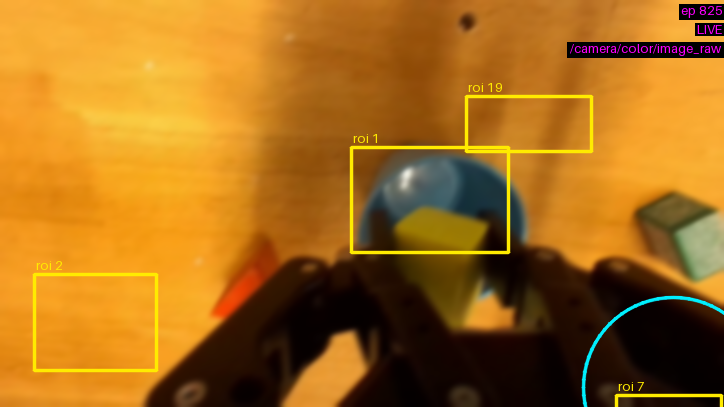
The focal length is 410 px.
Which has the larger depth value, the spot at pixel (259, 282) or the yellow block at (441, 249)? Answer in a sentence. Of the spot at pixel (259, 282) and the yellow block at (441, 249), the more distant from the viewpoint is the spot at pixel (259, 282).
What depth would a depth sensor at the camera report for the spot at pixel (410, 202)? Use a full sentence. The distance from the camera to the spot at pixel (410, 202) comes out to 268 mm.
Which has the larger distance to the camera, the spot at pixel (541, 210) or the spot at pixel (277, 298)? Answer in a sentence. For the spot at pixel (541, 210) versus the spot at pixel (277, 298), the deeper object is the spot at pixel (541, 210).
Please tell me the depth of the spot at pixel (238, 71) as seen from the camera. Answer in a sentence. The z-distance from the camera to the spot at pixel (238, 71) is 255 mm.
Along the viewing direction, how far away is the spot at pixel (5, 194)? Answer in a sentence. From the lens, the spot at pixel (5, 194) is about 281 mm away.
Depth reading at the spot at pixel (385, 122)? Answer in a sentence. The distance from the camera to the spot at pixel (385, 122) is 263 mm.
